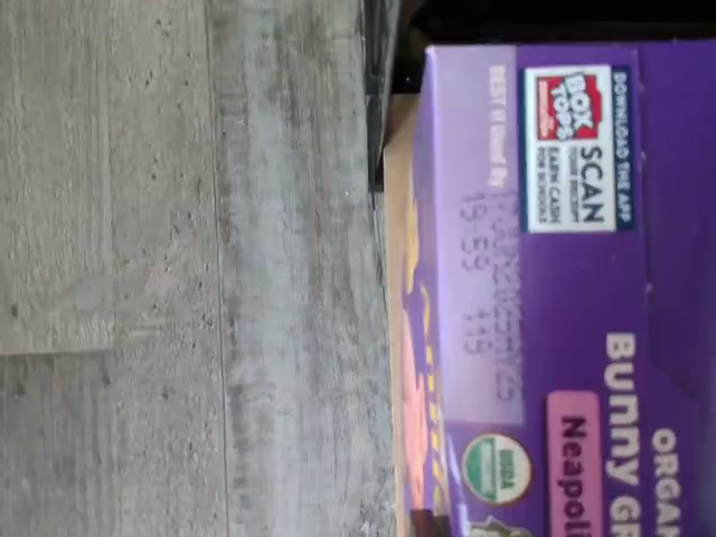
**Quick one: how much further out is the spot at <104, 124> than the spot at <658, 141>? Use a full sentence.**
Relative to the camera, the spot at <104, 124> is deeper than the spot at <658, 141> by 273 mm.

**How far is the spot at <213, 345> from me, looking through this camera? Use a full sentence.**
The spot at <213, 345> sits 369 mm from the camera.

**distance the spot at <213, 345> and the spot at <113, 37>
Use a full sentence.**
The 3D distance between the spot at <213, 345> and the spot at <113, 37> comes to 178 mm.

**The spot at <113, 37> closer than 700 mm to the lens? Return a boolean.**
True

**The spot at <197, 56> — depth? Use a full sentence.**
The camera sees the spot at <197, 56> at a depth of 376 mm.

